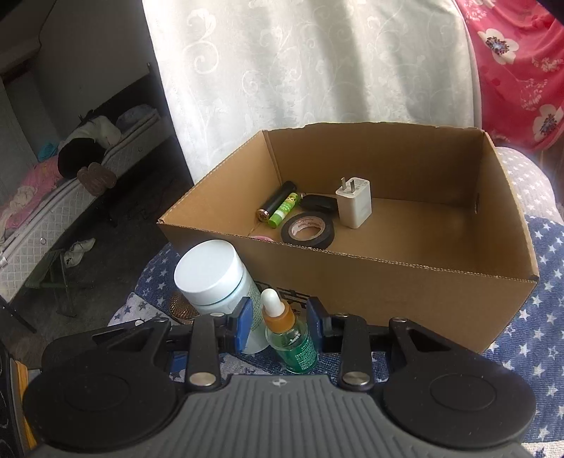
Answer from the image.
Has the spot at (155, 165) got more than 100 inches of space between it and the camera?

No

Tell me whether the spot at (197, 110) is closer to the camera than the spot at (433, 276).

No

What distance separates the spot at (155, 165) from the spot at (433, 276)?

Approx. 92.2 inches

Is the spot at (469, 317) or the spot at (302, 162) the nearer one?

The spot at (469, 317)

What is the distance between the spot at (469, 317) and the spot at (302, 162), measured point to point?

Approx. 12.0 inches

